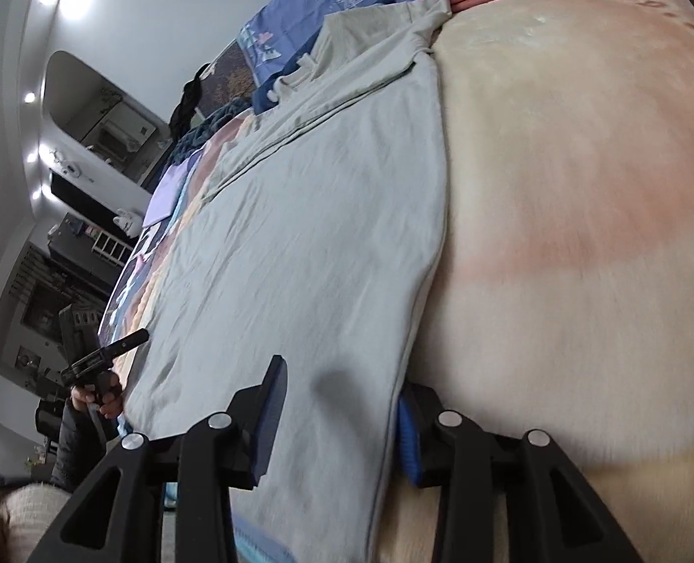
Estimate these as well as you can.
1. Could you check if the point at <521, 194> is closer to the camera than 2.5 inches? Write 1 for yes and 0 for no.
0
2. Estimate the camera's range to the point at <99, 260>. I need it in inches. No need to be exact. Answer in a sentence.
The depth is 133 inches.
3. Compare the depth of the point at <497, 317> and the point at <443, 104>; which is closer to the camera? Answer in a sentence.
The point at <497, 317> sits closer.
4. For this image, determine the depth of the point at <192, 143>. I need it in inches. No need to be exact. Answer in a sentence.
The depth is 46 inches.
5. Range to the point at <491, 198>? I need it in inches. No need to be exact. Tell me briefly.
Approximately 5 inches.
6. How far away from the viewer does the point at <313, 453> sit? I need it in inches. No need to be exact. Tell me briefly.
4 inches from the camera.
